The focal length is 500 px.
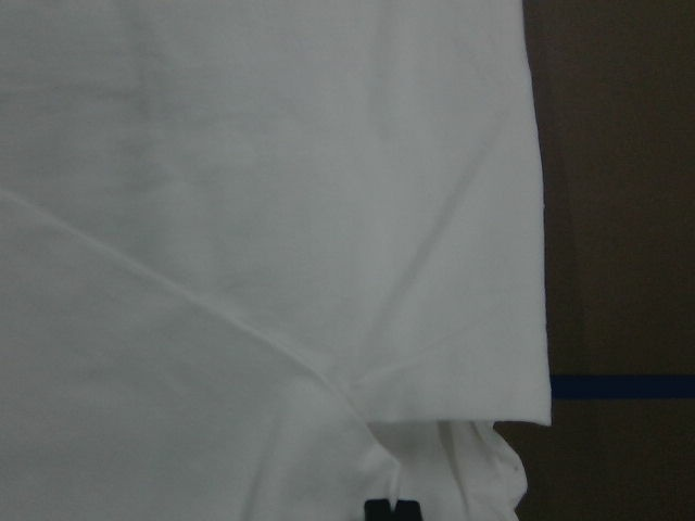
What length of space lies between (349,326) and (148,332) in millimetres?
73

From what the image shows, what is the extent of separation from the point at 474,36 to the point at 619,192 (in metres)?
0.10

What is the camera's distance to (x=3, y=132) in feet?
0.61

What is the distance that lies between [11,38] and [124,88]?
0.05 m

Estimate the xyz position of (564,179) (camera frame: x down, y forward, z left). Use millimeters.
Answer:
(-37, 236, -101)

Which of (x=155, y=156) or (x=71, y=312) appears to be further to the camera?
(x=155, y=156)

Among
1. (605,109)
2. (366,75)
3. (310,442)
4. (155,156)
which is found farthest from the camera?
(605,109)

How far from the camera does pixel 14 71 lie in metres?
0.19

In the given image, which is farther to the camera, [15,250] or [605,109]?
[605,109]

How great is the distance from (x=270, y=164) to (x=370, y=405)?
10.2 cm

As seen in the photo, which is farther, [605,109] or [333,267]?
[605,109]

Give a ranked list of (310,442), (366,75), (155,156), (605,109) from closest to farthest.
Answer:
(310,442) → (155,156) → (366,75) → (605,109)

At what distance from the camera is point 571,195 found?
0.769 ft

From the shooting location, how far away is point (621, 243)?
0.23 metres

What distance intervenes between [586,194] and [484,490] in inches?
5.58

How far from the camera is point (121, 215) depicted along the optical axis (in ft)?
0.61

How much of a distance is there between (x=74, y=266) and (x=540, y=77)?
224 mm

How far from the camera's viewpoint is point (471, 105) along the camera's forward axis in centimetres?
23.2

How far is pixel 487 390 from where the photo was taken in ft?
0.56

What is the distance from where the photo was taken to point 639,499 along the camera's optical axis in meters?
0.20

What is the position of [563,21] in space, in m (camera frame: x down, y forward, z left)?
(-0.123, 0.259, -0.111)

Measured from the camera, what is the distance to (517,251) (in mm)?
192

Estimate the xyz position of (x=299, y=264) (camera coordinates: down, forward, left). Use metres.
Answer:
(0.002, 0.196, 0.019)
